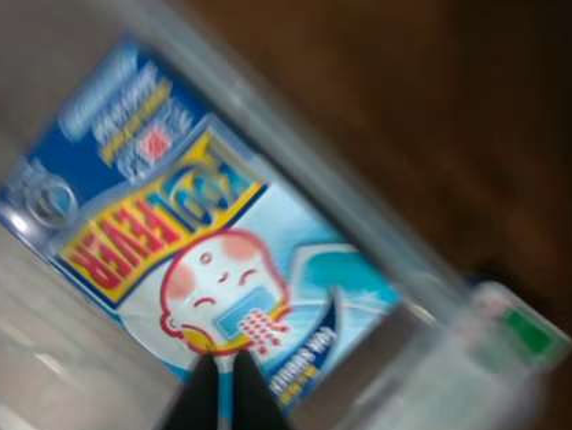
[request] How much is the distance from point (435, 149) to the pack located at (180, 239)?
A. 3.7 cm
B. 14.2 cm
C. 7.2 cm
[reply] B. 14.2 cm
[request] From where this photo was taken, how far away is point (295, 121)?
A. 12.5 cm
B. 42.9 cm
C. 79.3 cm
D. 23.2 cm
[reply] D. 23.2 cm
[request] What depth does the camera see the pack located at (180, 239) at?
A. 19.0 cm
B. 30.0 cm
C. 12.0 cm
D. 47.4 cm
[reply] A. 19.0 cm
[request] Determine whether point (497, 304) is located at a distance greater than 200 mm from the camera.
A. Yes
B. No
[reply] A. Yes
